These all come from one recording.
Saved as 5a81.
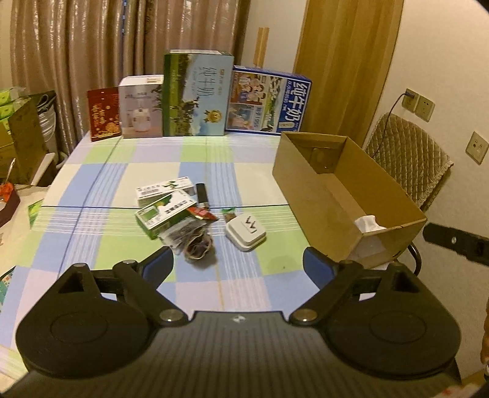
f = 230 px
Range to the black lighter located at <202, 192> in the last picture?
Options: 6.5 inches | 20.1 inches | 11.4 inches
20.1 inches

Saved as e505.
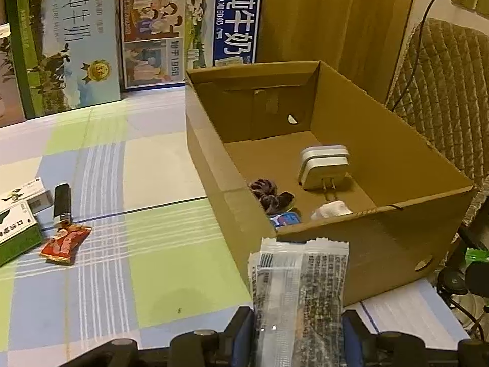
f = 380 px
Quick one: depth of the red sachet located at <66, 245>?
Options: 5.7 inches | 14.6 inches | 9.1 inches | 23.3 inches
14.6 inches

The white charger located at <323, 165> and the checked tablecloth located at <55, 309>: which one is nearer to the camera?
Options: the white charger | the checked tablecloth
the checked tablecloth

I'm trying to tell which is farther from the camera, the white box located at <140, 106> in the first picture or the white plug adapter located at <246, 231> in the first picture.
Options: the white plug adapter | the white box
the white box

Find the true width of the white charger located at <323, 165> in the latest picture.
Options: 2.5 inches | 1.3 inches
2.5 inches

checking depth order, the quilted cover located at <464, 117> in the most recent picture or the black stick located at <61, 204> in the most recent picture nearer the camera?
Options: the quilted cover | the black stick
the black stick

